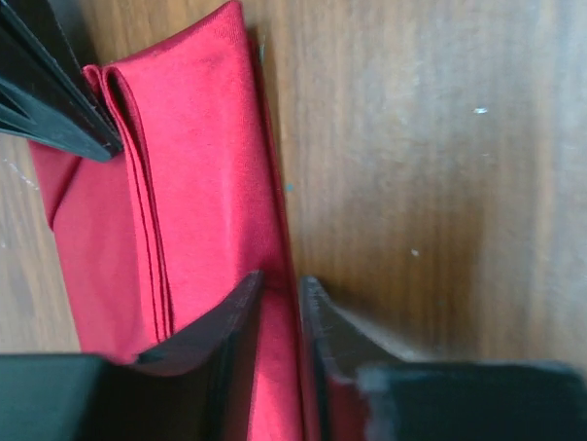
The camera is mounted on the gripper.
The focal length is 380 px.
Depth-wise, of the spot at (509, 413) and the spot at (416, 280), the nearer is the spot at (509, 413).
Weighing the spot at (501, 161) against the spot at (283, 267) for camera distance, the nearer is the spot at (501, 161).
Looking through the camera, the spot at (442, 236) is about 12.2 centimeters away.
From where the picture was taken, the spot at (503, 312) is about 11.7 centimeters away.
